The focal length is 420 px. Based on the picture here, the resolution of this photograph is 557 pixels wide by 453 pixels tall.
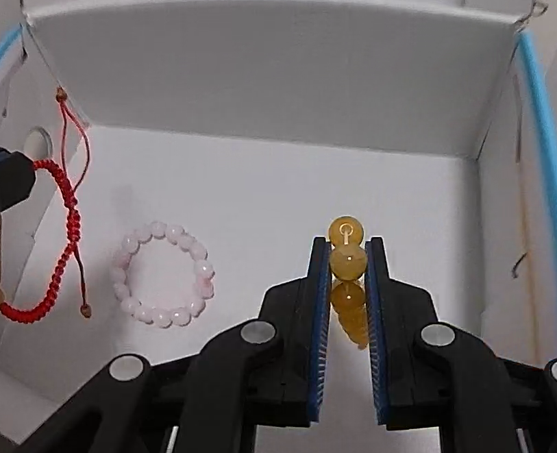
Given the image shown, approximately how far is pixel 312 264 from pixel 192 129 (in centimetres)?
23.8

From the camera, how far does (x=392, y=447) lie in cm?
20.4

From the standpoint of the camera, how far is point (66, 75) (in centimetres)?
29.1

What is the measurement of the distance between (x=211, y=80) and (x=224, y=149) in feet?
0.194

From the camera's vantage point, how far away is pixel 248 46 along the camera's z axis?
0.766 feet

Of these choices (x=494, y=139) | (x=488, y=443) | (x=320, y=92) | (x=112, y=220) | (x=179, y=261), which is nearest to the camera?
(x=488, y=443)

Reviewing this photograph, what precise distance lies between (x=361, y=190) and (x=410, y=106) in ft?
0.214

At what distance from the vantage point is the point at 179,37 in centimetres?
23.8

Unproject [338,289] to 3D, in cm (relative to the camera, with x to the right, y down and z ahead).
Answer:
(1.6, 1.8, 11.6)

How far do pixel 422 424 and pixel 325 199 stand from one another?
219mm

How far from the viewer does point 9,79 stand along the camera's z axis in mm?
248

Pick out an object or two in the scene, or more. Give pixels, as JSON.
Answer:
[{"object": "yellow bead bracelet", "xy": [346, 274]}, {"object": "pale pink bead bracelet", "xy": [162, 274]}, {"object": "red cord bracelet", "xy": [66, 242]}]

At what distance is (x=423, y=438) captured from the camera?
7.99 inches

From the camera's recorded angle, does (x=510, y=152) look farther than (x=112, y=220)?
No

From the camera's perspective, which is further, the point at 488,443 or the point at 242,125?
the point at 242,125

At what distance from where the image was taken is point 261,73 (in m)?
0.251

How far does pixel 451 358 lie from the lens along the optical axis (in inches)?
2.71

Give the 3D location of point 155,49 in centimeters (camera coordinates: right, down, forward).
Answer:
(-8.4, -11.1, 25.2)
